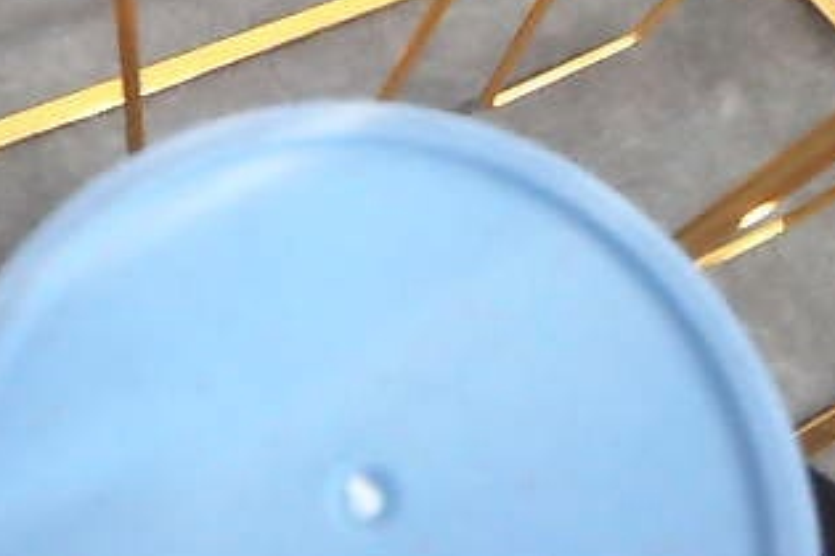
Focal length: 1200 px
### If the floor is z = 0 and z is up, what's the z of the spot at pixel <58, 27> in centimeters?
0.0 centimetres.

